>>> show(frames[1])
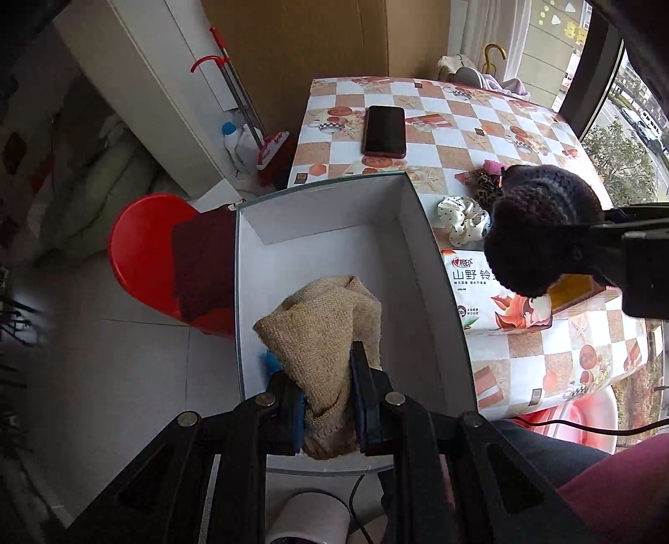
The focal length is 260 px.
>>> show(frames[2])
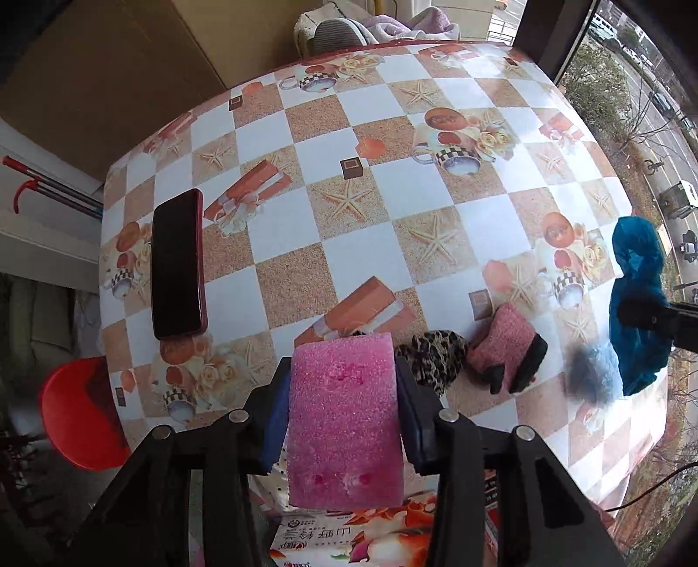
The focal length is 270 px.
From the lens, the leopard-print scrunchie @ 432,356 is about 18.9 centimetres away.
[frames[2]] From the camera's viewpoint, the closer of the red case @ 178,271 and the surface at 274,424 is the surface at 274,424.
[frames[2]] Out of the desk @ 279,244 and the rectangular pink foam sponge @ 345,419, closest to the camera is the rectangular pink foam sponge.
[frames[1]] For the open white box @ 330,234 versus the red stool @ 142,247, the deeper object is the red stool.
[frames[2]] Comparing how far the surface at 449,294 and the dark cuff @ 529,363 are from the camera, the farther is the surface at 449,294.
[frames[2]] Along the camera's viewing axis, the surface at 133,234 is 26.8 centimetres out.
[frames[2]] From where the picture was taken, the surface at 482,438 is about 7.0 centimetres away.
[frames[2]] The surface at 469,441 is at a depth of 6.3 centimetres.
